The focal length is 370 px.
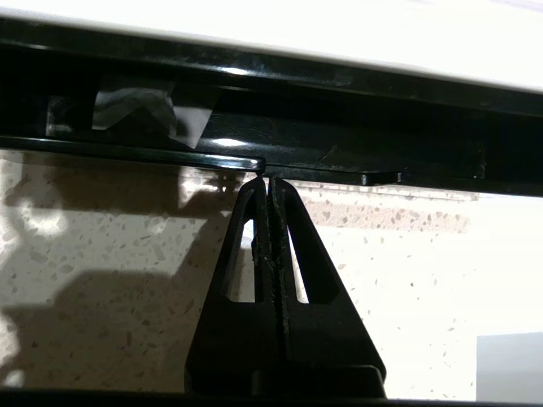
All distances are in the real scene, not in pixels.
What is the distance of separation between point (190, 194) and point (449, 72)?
4.22 inches

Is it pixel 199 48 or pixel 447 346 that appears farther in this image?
pixel 447 346

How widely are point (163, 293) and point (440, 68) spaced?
0.133 metres

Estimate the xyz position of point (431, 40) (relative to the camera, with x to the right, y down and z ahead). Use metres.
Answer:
(0.049, -0.050, 0.119)

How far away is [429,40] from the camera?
0.118 meters

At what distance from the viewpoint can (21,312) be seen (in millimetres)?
139

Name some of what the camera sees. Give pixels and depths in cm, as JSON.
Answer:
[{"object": "packet", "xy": [117, 108], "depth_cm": 12.7}]

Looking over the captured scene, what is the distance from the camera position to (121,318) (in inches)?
5.91

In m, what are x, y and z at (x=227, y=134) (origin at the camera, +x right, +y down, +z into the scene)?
(-0.019, -0.029, 0.153)

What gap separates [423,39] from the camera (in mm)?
118

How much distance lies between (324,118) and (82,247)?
0.387 ft

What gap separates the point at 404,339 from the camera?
0.187 metres

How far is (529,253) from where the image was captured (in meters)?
0.382

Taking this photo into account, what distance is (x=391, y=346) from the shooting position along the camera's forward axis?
185mm

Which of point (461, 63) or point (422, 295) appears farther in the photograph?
point (422, 295)

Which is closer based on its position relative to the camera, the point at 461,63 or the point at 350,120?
the point at 461,63

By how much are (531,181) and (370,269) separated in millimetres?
76

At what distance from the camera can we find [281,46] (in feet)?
0.344
